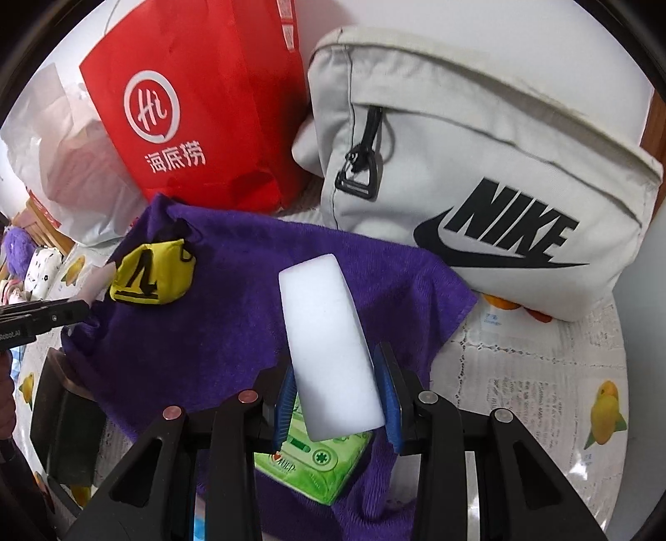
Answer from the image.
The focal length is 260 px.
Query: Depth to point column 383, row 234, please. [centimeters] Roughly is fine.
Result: 19
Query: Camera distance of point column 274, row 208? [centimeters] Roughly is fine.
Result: 25
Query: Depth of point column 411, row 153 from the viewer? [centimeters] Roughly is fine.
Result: 14
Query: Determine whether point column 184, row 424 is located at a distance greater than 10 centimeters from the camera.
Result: Nope
